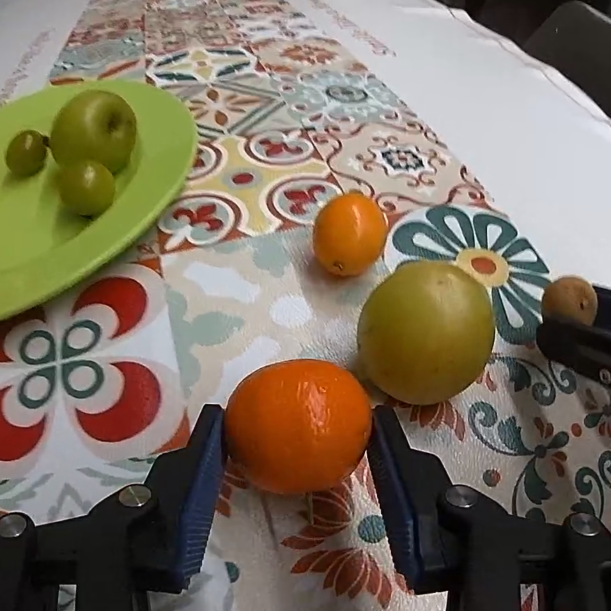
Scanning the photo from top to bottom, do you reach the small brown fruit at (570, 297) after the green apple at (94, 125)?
yes
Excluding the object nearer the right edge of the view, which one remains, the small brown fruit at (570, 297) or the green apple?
the green apple
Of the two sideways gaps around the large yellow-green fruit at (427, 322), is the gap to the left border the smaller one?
no
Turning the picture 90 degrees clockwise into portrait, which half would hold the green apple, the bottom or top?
top
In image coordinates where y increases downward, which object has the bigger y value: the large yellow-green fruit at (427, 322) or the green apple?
the large yellow-green fruit
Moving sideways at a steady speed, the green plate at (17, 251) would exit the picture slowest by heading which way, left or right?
right
